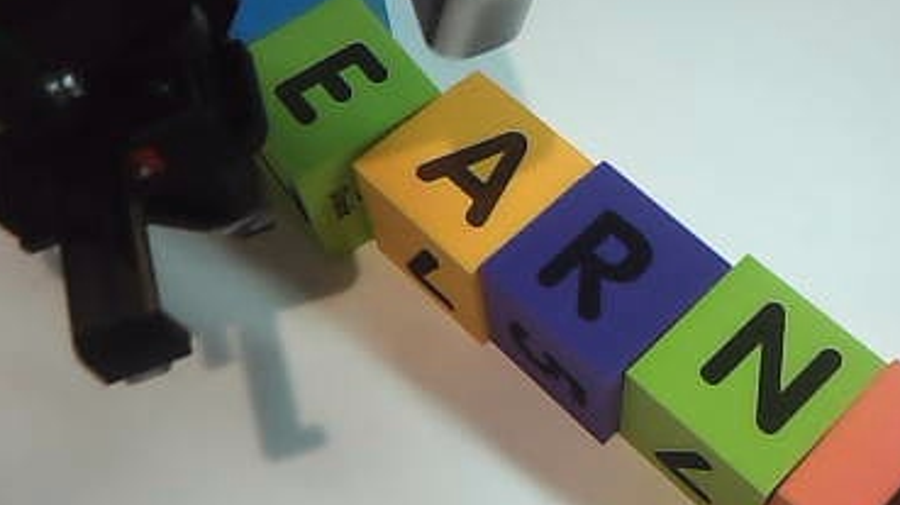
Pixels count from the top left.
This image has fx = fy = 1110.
Operator: After a vertical flip (top swapped with bottom), which half of the image would the blue block located at (603, 272) be in, left or right?
Robot: right
Operator: After mirroring the image top-to-bottom, is the blue block located at (603, 272) on the right or left side?
Robot: right
